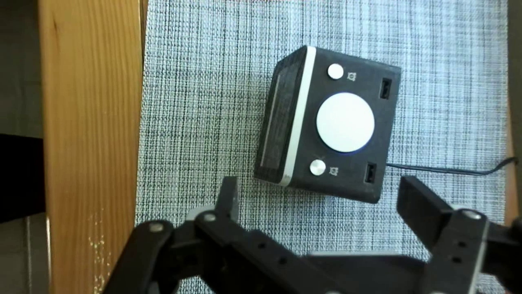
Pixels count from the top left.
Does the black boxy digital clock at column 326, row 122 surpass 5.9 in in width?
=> no
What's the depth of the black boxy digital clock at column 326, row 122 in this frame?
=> 20.0 cm
